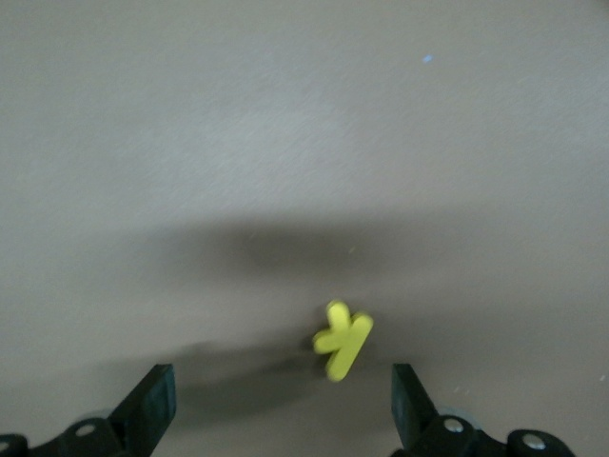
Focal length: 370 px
- the spot at pixel (x=89, y=70) camera distance: 15.8 cm.
- the spot at pixel (x=152, y=226) camera distance: 16.7 cm.
- the spot at pixel (x=553, y=156) camera distance: 18.1 cm.
